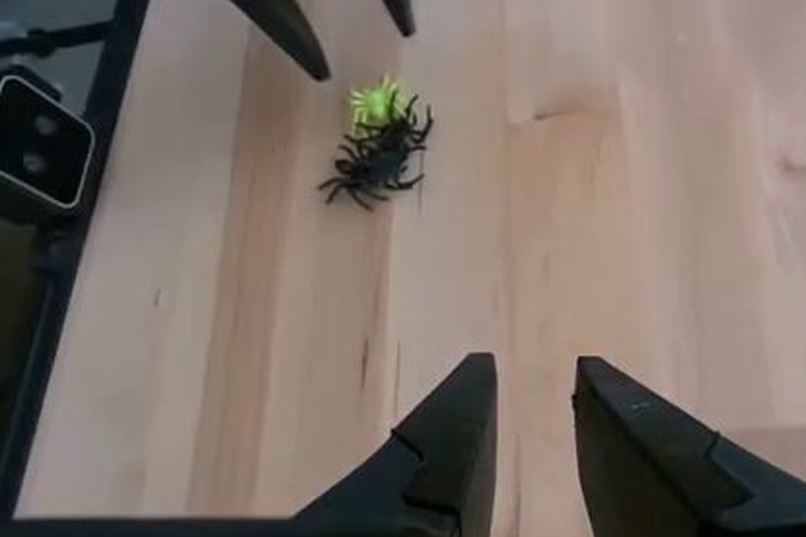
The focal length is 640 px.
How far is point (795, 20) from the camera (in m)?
0.24
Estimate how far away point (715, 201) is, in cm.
21.6
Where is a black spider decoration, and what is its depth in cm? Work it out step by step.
Position in the image: (370, 168)
Edges: (323, 189), (429, 131)
Size in the image = sqrt((429 - 323)^2 + (189 - 131)^2) = 121 px
True size ≈ 4.8 cm
Depth = focal length * true size / size in the image = 640 * 4.8 / 121 = 25.4 cm
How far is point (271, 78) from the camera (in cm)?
28.5
